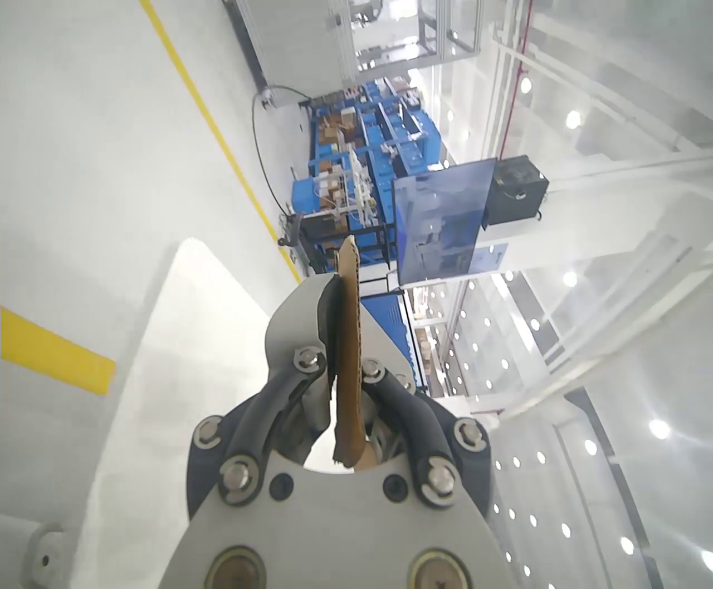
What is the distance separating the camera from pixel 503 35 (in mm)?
3242

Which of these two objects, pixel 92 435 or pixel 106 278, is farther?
pixel 106 278

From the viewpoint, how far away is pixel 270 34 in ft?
6.958

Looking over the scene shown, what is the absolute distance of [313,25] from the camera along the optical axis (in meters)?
2.069

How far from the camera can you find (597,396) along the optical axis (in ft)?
12.427

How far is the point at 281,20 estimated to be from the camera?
203.8cm

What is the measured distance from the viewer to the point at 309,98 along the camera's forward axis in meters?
2.549

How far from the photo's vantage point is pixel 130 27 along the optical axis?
950 mm

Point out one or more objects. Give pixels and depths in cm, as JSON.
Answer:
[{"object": "carton", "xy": [348, 357], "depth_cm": 10.0}, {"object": "pale worktop", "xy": [166, 346], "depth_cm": 20.7}]

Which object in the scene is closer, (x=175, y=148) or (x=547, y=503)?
(x=175, y=148)

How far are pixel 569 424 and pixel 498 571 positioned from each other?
246.56 inches

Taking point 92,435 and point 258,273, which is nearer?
point 92,435

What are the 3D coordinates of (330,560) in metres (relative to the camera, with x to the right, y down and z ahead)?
(-0.002, 0.049, 0.048)

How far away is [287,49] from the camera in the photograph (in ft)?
7.268

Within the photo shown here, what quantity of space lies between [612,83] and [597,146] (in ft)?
2.455

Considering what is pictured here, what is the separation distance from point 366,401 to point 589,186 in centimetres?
451.9

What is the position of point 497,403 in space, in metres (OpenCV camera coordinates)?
(3.239, 2.149, 5.399)

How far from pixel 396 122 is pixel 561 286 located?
148.00 inches
